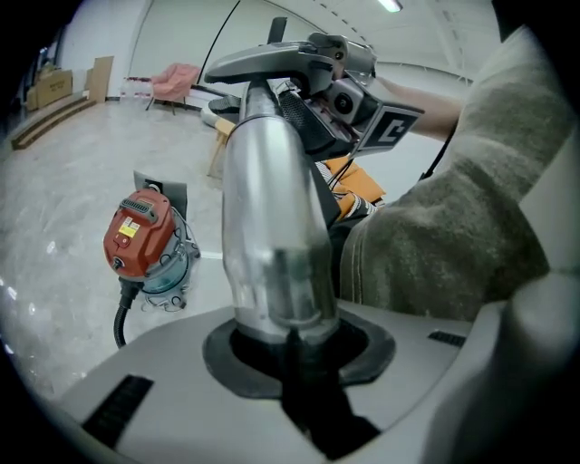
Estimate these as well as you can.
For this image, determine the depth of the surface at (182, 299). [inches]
about 20.8 in

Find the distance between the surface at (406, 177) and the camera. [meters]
about 1.249 m

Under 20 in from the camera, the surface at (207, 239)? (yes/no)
no

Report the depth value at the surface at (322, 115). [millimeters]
about 102 mm

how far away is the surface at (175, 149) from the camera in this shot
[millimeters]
about 935 mm

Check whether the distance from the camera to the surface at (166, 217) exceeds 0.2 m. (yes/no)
yes

